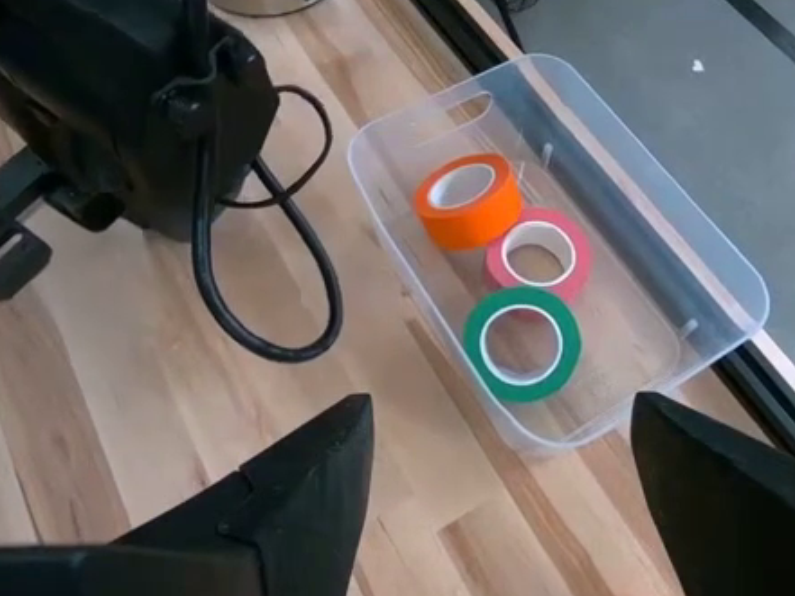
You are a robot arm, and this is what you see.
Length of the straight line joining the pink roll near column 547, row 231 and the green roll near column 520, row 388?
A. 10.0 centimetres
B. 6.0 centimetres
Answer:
A
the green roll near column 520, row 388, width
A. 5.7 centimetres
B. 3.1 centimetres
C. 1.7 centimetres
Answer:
A
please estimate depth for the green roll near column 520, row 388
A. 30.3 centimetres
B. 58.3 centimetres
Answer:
A
